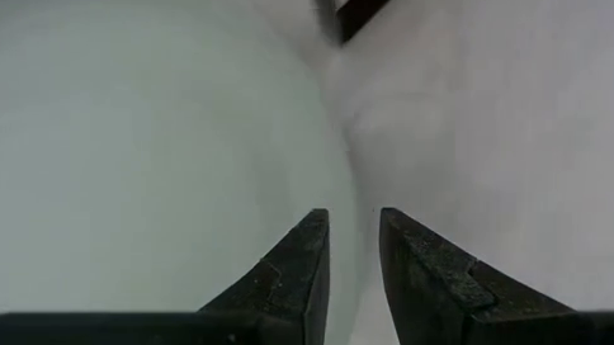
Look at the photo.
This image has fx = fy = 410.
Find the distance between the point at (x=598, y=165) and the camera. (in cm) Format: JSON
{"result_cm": 15.3}
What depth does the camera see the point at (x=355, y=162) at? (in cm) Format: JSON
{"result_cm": 16.0}
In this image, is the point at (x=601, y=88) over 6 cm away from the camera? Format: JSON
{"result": true}
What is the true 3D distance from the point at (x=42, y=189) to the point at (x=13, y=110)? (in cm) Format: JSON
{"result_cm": 3.4}
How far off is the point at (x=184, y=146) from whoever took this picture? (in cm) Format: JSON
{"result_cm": 16.3}
